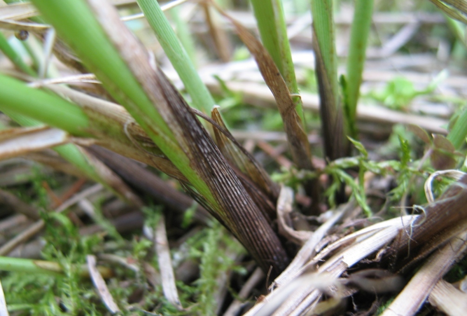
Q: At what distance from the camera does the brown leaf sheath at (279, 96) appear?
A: 86 mm
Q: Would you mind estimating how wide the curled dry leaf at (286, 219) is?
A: 3 mm
